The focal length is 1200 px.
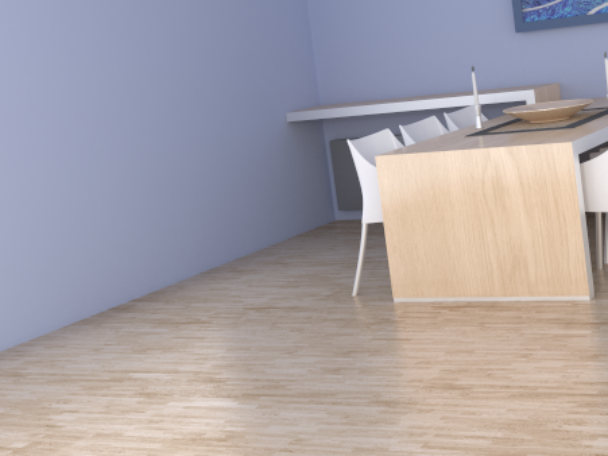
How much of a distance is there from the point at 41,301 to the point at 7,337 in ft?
0.91

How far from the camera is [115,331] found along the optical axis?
20.1 feet

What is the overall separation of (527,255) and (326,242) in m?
2.56

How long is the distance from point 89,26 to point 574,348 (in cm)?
337

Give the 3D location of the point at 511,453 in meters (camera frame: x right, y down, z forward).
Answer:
(0.63, 0.68, 3.63)

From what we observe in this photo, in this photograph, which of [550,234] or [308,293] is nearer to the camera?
[550,234]

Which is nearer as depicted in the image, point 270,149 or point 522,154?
point 522,154

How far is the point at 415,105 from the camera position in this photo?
768 centimetres

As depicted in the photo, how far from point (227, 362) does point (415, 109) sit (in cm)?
300

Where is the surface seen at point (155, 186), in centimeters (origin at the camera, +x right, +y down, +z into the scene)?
(-85, -24, 704)

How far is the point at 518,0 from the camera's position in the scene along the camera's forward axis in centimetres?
756

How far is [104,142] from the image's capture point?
6688 millimetres

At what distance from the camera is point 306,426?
419 cm

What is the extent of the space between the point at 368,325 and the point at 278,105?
300cm

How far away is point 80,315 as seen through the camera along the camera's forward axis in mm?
6510

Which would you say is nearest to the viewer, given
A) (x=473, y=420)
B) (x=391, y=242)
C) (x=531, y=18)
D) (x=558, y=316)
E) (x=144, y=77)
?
(x=473, y=420)

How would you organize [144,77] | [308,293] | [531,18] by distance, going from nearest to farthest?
[308,293] → [144,77] → [531,18]

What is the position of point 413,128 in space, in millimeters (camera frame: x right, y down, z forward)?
(616, -558, 6719)

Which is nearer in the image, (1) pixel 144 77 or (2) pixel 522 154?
(2) pixel 522 154

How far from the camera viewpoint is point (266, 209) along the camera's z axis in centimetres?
798

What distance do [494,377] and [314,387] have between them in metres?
0.69

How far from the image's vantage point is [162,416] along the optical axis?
4.57 meters

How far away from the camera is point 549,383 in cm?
424
